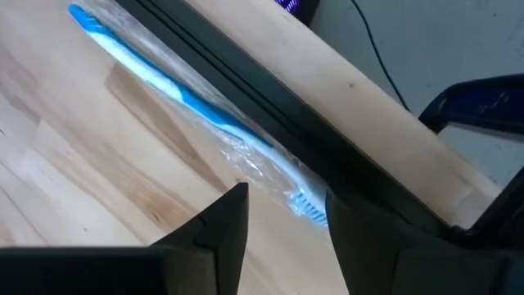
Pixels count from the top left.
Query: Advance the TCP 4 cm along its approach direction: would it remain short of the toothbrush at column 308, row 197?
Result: Nope.
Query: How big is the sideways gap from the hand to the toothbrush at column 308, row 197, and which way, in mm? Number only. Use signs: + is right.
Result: 12
